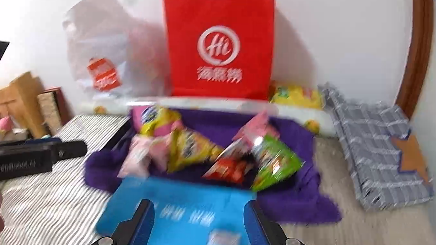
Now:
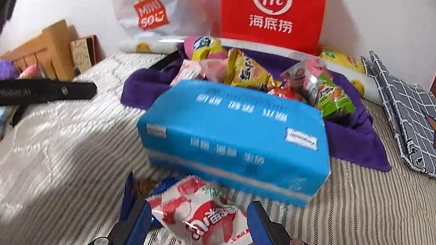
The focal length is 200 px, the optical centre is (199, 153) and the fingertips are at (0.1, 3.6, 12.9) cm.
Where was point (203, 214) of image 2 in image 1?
out of view
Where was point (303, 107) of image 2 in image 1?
[234, 196]
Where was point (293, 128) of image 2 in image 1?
[219, 227]
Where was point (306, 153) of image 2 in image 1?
out of view
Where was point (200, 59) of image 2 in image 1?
[147, 134]
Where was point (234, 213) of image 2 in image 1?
out of view
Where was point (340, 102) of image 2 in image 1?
[280, 172]
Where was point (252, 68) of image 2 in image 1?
[194, 144]
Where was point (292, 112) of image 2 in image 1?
[219, 210]
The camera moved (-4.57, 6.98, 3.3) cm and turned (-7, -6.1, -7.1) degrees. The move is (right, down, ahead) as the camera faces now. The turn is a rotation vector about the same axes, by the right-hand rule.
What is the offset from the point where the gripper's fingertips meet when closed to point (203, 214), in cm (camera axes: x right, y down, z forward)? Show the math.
Match in image 1: out of view, so can't triangulate
Depth by eye ≈ 13.3 cm
Right of the camera ≈ 0.2 cm
Down from the camera ≈ 4.2 cm
From the fingertips = (right, down, depth) - fingertips = (0.2, 4.2, 13.3) - (0.1, 3.6, 12.9) = (0.1, 0.6, 0.4) cm
Between the fingers? yes
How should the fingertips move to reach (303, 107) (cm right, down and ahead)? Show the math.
Match in image 1: (234, 196)
Lens distortion: too large to triangulate
Depth by eye ≈ 16.2 cm
Right of the camera ≈ 9.5 cm
Down from the camera ≈ -4.3 cm
From the fingertips = (right, down, depth) - fingertips = (9.5, -4.3, 16.2) - (0.1, 3.6, 12.9) = (9.4, -7.9, 3.3) cm
Between the fingers? no
